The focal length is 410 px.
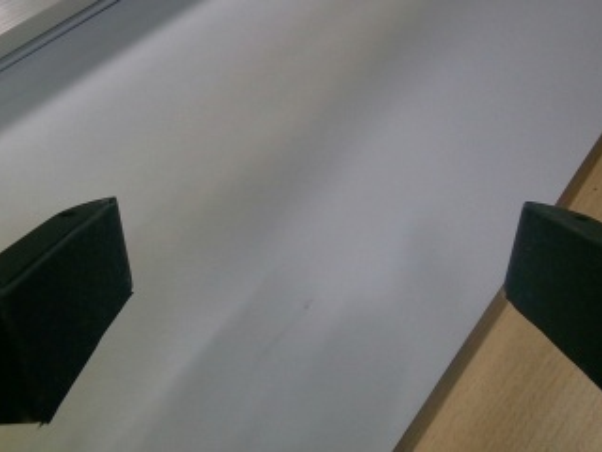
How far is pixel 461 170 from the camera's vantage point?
160mm

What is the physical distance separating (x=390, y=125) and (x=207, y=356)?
11.7cm

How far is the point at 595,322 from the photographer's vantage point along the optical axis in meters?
0.071

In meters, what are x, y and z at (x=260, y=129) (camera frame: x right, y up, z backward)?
(-0.018, 0.042, -0.176)

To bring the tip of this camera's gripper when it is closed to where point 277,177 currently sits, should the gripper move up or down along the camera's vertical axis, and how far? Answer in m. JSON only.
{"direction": "up", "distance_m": 0.021}

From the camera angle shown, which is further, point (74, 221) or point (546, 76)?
point (546, 76)

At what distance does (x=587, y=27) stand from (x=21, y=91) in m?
0.280

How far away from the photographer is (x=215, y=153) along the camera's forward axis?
17.0 centimetres

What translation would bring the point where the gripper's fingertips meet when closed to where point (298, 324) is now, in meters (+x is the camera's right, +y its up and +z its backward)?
(-0.008, -0.029, -0.019)

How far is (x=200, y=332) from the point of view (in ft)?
0.427

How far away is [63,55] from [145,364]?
176mm

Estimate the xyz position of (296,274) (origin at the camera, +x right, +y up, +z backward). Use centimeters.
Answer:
(-0.2, -1.6, -14.0)

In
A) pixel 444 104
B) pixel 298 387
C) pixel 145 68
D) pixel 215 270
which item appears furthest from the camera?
pixel 145 68

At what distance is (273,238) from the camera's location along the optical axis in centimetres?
14.8

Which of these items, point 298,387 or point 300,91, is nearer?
point 298,387

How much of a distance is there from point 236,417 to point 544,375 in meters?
0.100

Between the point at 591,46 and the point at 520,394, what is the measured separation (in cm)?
16.5

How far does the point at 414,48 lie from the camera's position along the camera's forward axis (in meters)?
0.199

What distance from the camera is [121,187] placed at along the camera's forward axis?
16.3 centimetres

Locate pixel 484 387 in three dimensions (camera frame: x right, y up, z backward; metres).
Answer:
(0.059, -0.052, -0.133)

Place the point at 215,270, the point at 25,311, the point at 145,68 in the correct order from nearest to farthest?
the point at 25,311 < the point at 215,270 < the point at 145,68

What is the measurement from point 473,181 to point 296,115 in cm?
7.8

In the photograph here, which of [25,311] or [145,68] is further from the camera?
[145,68]

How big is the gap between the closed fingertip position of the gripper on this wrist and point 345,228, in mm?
38

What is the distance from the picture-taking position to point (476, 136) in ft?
0.553

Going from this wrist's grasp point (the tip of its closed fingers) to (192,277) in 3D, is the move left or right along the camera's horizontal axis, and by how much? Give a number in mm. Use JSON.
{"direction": "left", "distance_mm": 44}

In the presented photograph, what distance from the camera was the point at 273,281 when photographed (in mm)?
139
